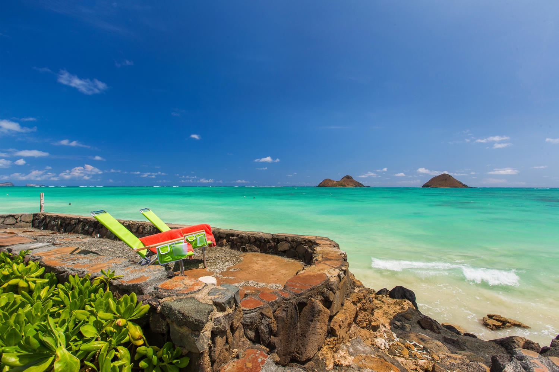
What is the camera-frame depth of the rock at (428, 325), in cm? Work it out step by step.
Edge pixels: (417, 322), (439, 329)
Actual size across the line of sight: about 32.8 cm
Size in pixels = sqrt((439 - 417)^2 + (329 - 322)^2) = 23 px
Focal length: about 230 px
Distance = focal length * actual size / size in pixels = 230 * 32.8 / 23 = 328.0 cm
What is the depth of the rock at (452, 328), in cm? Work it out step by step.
Edge pixels: (441, 323), (463, 334)
Actual size across the line of sight: about 37.1 cm
Size in pixels = sqrt((463 - 441)^2 + (334 - 323)^2) = 25 px
Distance = focal length * actual size / size in pixels = 230 * 37.1 / 25 = 341.3 cm
